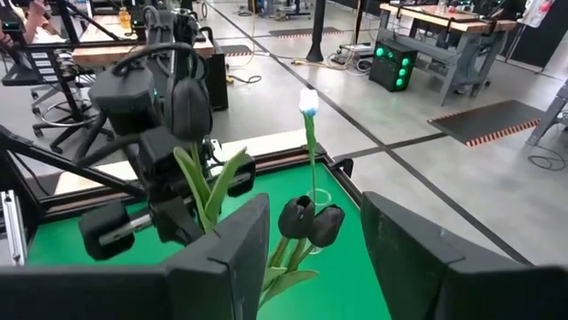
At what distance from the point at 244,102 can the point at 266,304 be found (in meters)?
2.822

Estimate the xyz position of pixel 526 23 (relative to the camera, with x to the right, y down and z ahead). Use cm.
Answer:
(368.4, -204.6, 429.2)

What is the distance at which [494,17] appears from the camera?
9.941 feet

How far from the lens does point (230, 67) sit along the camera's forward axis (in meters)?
4.103

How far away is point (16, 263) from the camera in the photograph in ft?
1.889

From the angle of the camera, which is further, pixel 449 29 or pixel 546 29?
pixel 546 29

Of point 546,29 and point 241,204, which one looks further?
point 546,29

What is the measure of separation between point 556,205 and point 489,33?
1934 mm

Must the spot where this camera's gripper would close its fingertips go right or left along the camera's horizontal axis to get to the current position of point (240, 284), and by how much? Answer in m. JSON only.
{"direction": "left", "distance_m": 0.021}

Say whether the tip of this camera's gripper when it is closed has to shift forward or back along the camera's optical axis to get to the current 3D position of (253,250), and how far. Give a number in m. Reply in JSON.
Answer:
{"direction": "back", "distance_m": 0.030}

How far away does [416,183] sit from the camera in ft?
7.175

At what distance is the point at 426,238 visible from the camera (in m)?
0.068

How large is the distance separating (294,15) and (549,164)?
5.588 metres

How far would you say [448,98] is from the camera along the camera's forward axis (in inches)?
139.40

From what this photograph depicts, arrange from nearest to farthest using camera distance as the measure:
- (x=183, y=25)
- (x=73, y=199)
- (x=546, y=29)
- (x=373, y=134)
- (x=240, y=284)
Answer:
(x=240, y=284) → (x=183, y=25) → (x=73, y=199) → (x=373, y=134) → (x=546, y=29)

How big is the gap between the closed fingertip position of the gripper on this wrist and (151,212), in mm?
242

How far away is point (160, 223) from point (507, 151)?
10.413 feet

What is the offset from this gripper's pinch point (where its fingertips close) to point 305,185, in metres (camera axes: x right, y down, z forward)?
(0.053, 0.054, 0.694)

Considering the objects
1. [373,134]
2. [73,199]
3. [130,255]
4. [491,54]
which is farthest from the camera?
[491,54]

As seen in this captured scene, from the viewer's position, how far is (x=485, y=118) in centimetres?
312.7

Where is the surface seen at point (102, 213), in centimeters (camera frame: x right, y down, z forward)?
(-17.2, 5.2, 27.1)

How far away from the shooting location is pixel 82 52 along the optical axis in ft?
5.577

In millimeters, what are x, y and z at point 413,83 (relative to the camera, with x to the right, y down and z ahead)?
(1773, -1036, 3889)

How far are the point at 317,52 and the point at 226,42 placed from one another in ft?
5.612

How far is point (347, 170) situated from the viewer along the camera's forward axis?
33.74 inches

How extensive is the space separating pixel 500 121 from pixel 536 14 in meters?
2.484
